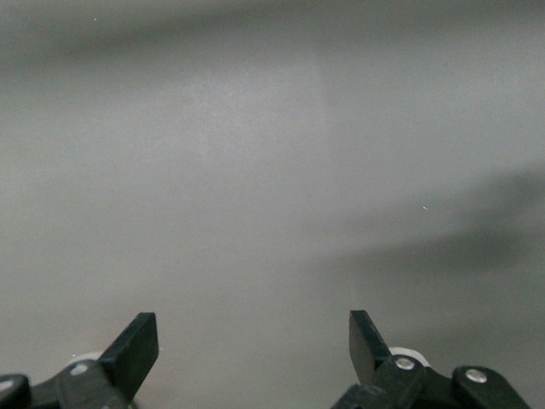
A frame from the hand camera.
Input: For this image, determine the depth of the point at (229,238).
Output: The point at (229,238) sits about 58.0 centimetres away.
Input: Along the viewing direction, how far away is the point at (157,187)?
Output: The point at (157,187) sits about 57.7 centimetres away.
Input: camera to the point at (358,16) distance pls
Output: That's 50.5 centimetres.
